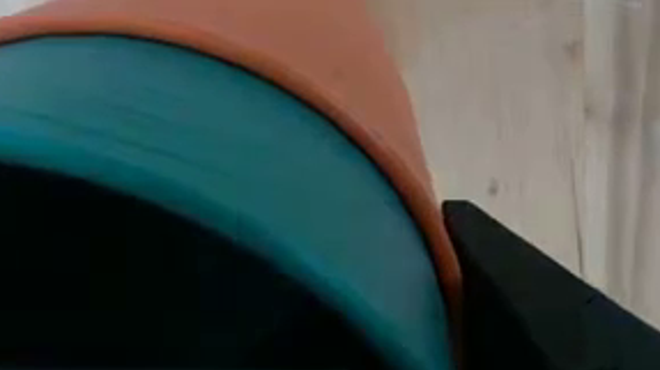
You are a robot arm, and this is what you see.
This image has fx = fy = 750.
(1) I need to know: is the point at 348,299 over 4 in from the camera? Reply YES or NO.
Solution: NO
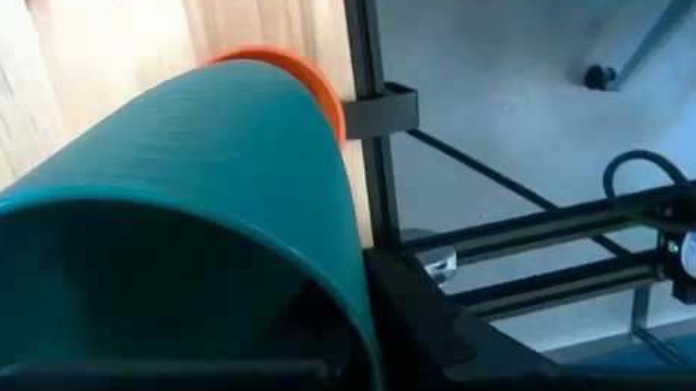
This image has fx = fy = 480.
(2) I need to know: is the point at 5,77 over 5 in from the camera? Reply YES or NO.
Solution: YES
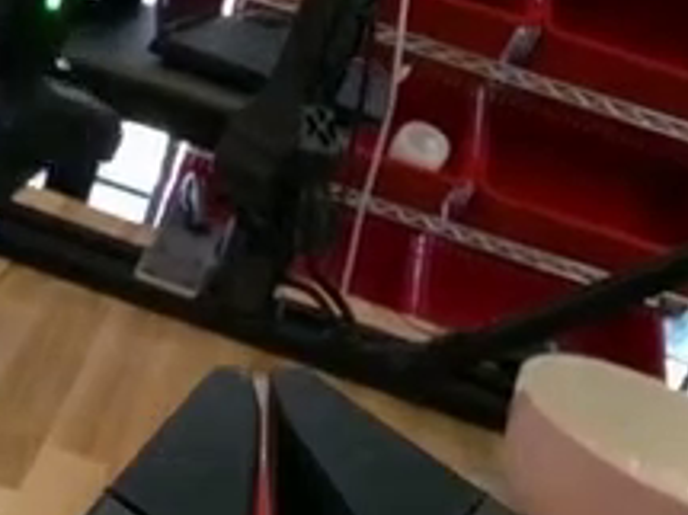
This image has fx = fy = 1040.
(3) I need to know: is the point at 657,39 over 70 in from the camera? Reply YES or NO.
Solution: YES
